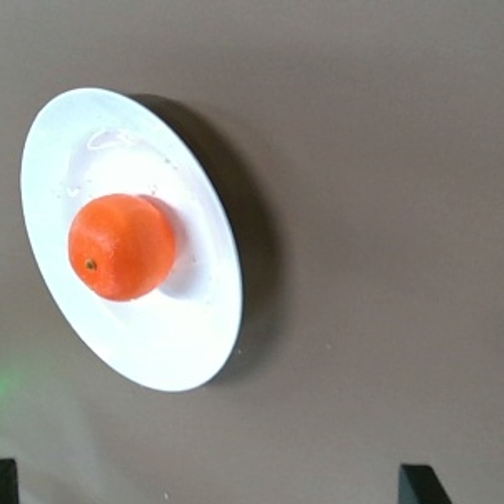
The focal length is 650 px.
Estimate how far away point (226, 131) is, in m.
0.405
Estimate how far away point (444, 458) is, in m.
0.382
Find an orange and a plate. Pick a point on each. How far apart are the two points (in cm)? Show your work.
Orange: pixel (120, 241), depth: about 41.9 cm
Plate: pixel (94, 144), depth: about 46.5 cm
Gap across the image: about 7.5 cm
Depth gap = 46.5 - 41.9 = 4.6 cm
Distance = sqrt(gap across the image^2 + depth gap^2) = sqrt(7.5^2 + 4.6^2) = 8.8 cm
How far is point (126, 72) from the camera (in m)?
0.445
